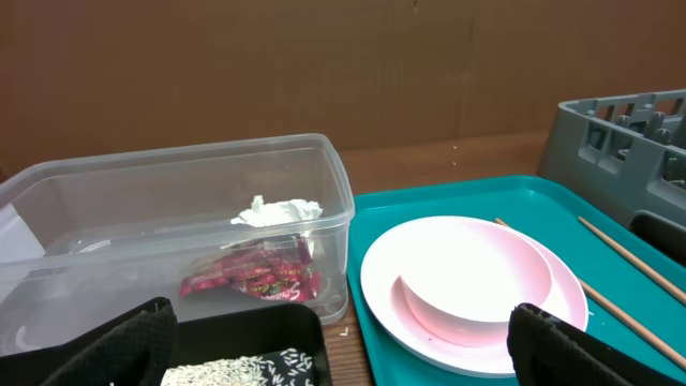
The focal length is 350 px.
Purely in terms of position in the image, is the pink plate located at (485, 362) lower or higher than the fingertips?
lower
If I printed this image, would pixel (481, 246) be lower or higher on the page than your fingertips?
higher
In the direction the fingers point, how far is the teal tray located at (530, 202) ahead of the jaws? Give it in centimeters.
32.8 centimeters
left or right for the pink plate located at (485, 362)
right
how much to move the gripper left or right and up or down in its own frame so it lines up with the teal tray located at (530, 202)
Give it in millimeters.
241 millimeters to the right and 135 millimeters down
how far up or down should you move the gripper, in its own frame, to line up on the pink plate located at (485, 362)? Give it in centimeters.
14.5 centimeters down
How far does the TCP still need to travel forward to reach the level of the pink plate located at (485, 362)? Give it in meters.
0.098 meters
